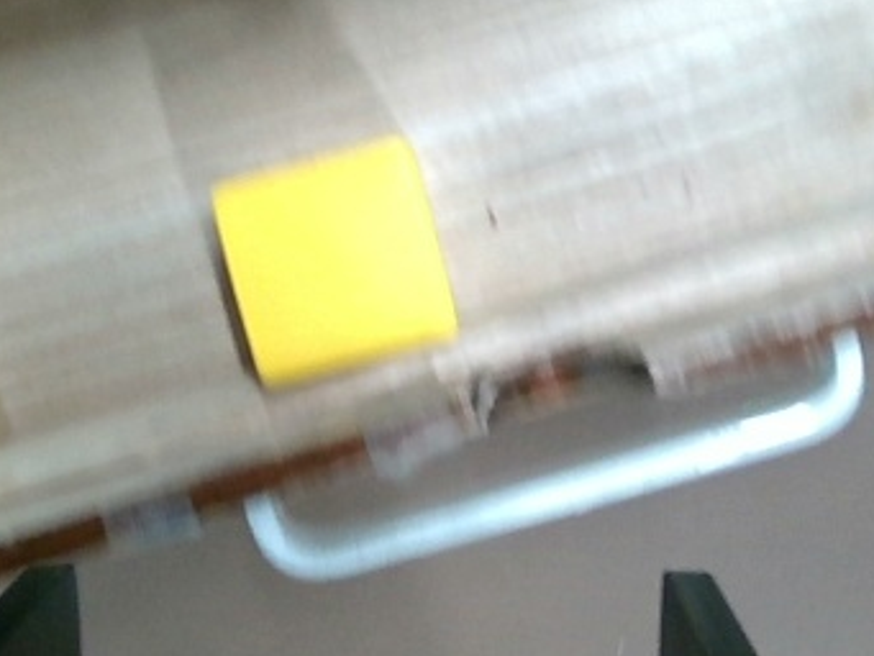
After turning the printed photo 360 degrees, which side of the yellow block seen at column 331, row 260 is the handle on, left or right?

right

Suppose you stand behind the camera facing the same way. Which shoulder, left or right, is the handle closer to?

right

Which side of the drawer seen at column 698, row 106 would you tap to send it away from the middle of the picture, left or right?

left

In pixel coordinates with the origin at the top-left and y increasing downward, which has the smaller y value: the yellow block seen at column 331, row 260 or the handle?

the yellow block

